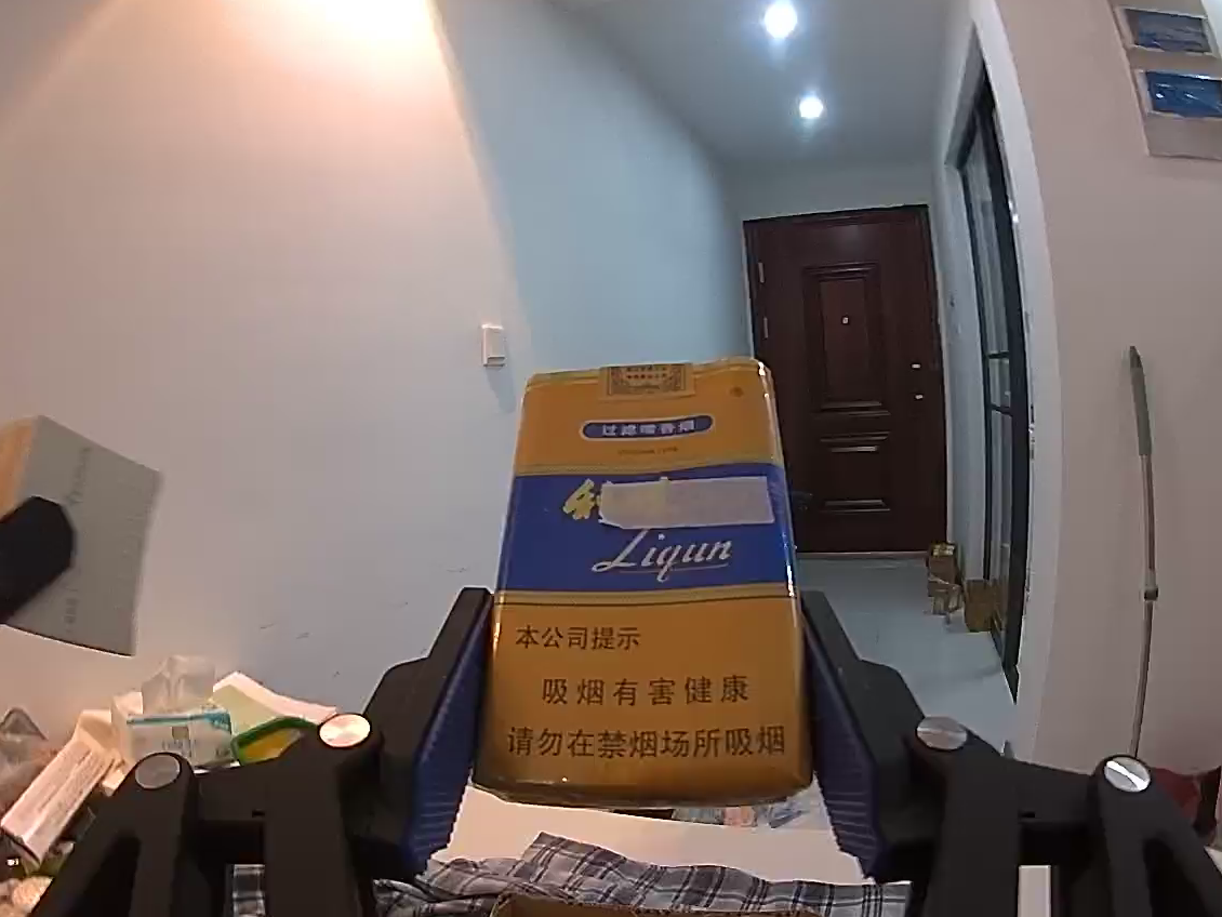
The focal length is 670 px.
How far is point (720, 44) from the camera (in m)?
2.277
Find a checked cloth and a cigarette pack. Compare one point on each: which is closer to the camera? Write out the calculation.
Checked cloth: at (443, 912), depth ≈ 41.7 cm
Cigarette pack: at (646, 587), depth ≈ 10.7 cm
Comparison: 10.7 < 41.7
Closer to the camera: cigarette pack
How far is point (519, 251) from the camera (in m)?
1.631
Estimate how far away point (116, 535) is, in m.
0.134
